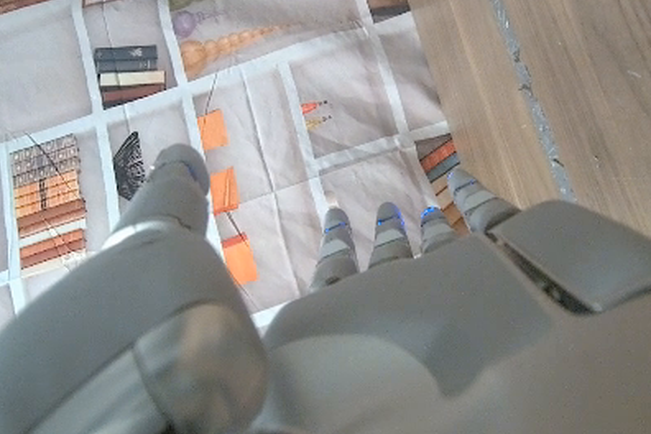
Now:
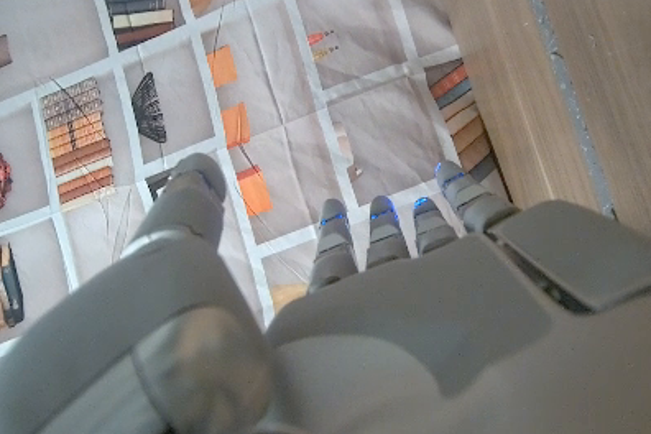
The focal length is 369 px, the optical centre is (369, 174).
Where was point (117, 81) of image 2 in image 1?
[99, 139]
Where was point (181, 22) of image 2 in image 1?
[173, 84]
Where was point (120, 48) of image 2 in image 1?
[105, 106]
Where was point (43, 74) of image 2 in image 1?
[17, 128]
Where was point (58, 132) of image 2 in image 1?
[27, 190]
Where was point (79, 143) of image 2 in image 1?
[50, 203]
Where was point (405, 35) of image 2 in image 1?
[396, 109]
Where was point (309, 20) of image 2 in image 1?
[304, 90]
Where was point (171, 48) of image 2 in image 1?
[160, 109]
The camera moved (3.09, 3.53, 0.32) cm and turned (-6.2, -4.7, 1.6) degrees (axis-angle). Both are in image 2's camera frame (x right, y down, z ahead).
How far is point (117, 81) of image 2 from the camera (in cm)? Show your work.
In image 1: (99, 139)
Lens distortion: small, but non-square pixels can throw off triangulation
Estimated depth ~ 58.4 cm
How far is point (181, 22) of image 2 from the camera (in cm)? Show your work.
In image 1: (173, 84)
Lens distortion: small, but non-square pixels can throw off triangulation
Estimated depth ~ 57.9 cm
